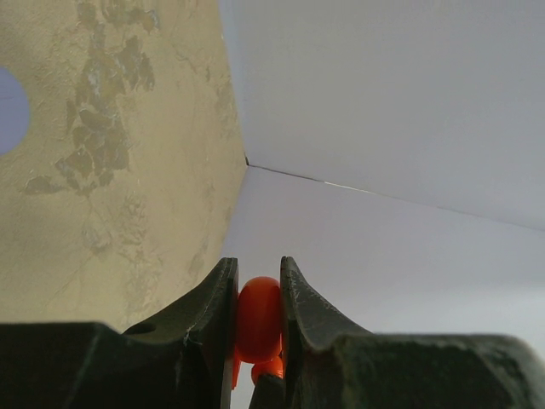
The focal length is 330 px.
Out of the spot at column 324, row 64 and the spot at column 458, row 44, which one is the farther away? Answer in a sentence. Between the spot at column 324, row 64 and the spot at column 458, row 44, the more distant from the lens is the spot at column 324, row 64.
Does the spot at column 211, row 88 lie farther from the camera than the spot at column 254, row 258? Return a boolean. false
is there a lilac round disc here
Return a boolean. true
